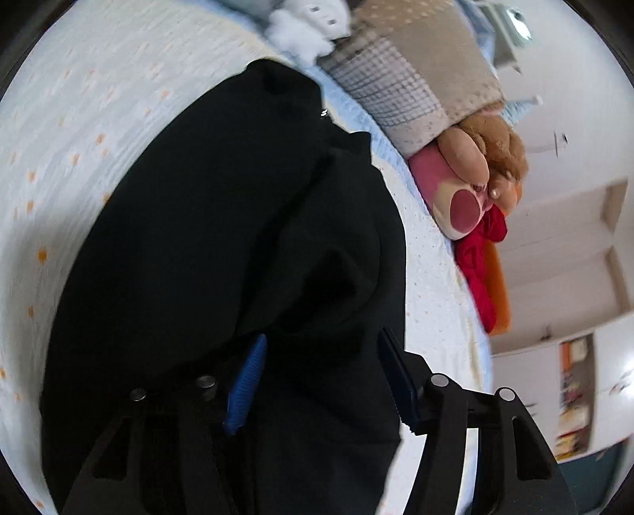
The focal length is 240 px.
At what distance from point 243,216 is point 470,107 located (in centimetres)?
58.9

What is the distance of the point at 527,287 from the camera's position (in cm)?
182.8

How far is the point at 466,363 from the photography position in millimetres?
451

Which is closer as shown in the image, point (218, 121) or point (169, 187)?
point (169, 187)

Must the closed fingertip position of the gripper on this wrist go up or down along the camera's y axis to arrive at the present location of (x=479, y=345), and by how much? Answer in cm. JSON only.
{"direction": "down", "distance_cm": 19.4}

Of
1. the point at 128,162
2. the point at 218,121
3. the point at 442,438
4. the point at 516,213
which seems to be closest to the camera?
the point at 442,438

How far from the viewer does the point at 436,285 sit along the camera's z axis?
407 millimetres

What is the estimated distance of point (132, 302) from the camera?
78mm

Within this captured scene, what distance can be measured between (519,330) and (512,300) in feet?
1.123

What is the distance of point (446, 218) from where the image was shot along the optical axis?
0.606m

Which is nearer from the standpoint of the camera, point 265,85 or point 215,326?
point 215,326

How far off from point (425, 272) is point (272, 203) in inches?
12.49

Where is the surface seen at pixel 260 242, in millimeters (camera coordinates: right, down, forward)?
(-32, -16, 131)

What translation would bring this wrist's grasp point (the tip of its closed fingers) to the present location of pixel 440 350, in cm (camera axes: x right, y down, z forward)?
(18.8, 8.8, 20.2)

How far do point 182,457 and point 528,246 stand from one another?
2354mm

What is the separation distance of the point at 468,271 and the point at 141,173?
873 mm

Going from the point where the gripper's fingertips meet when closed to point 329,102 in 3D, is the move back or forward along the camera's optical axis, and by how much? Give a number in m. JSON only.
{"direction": "forward", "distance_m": 0.207}

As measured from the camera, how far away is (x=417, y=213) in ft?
1.474

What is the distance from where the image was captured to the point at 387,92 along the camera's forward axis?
37.5cm

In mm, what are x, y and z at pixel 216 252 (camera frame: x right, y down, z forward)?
(-50, -10, 112)

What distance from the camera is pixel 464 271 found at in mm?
722

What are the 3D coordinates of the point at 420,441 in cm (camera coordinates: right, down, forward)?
(12.5, 20.9, 22.9)

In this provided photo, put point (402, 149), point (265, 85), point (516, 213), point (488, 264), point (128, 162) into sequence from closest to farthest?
1. point (128, 162)
2. point (265, 85)
3. point (402, 149)
4. point (488, 264)
5. point (516, 213)

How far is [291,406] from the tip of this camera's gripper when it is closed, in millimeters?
42

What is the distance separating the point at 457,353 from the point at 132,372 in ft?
1.626

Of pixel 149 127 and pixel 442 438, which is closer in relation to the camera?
pixel 442 438

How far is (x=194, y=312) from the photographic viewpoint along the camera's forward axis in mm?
98
